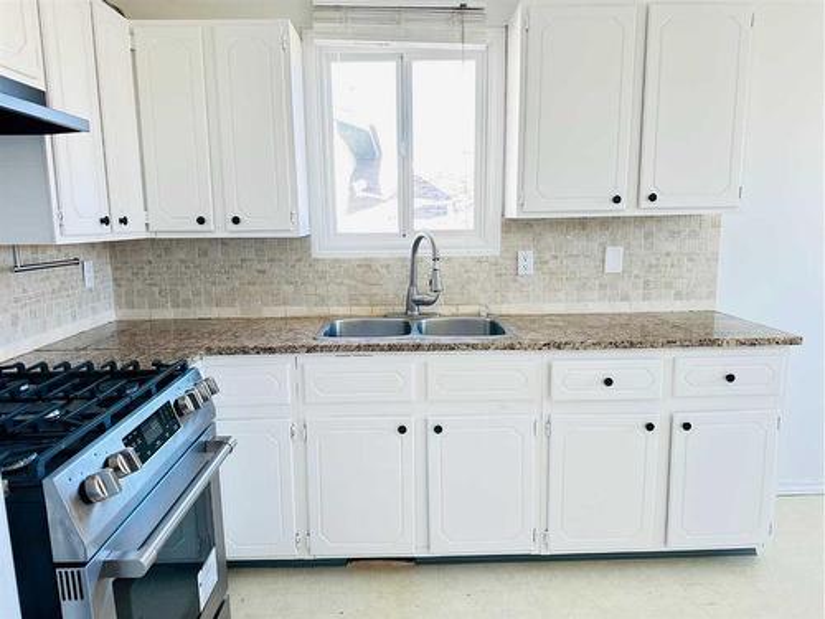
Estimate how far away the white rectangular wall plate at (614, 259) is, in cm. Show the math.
Edges: (613, 246), (613, 273)
Physical size ≈ 13.4 cm
Size in the image = 273 − 246 = 27 px
Focal length ≈ 530 px
Depth = focal length × physical size / size in the image = 530 × 13.4 / 27 = 263.0 cm
